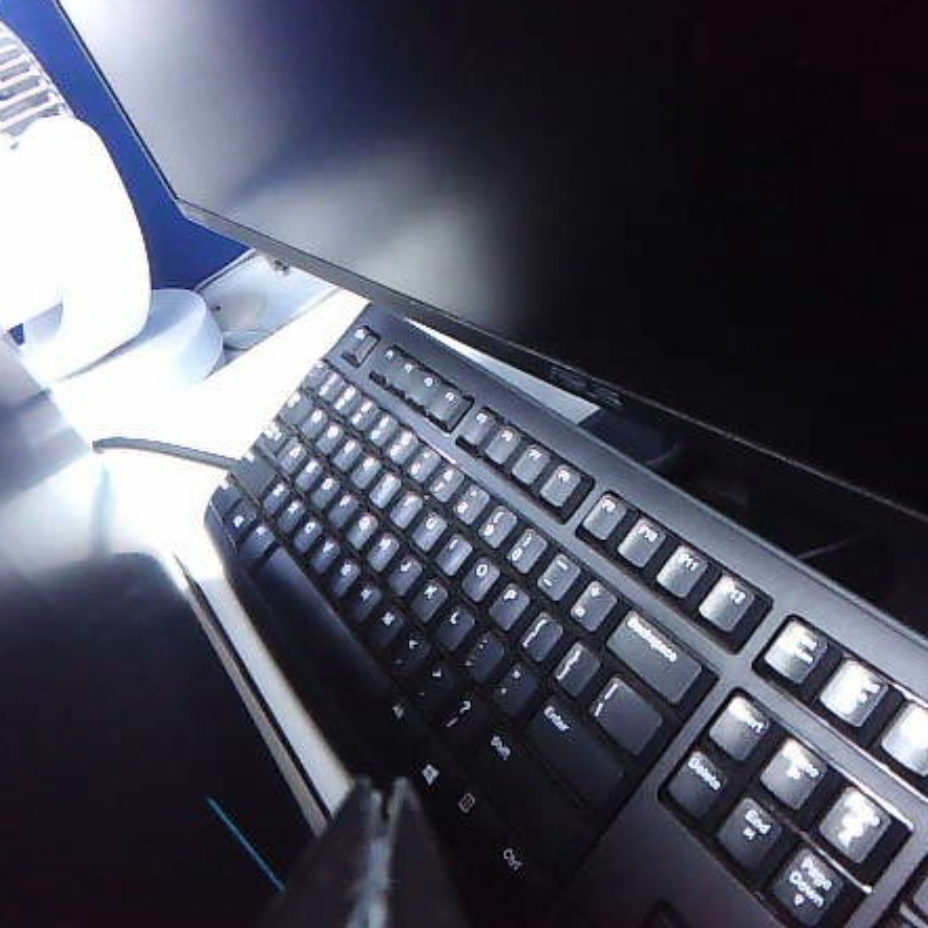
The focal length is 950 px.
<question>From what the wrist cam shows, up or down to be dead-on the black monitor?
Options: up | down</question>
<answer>up</answer>
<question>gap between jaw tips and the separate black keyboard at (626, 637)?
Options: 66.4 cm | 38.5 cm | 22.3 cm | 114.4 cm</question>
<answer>22.3 cm</answer>
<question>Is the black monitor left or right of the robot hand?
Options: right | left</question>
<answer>right</answer>
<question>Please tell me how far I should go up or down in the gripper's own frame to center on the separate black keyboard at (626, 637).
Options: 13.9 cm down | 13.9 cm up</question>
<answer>13.9 cm down</answer>
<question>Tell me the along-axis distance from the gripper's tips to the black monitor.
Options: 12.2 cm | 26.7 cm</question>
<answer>12.2 cm</answer>
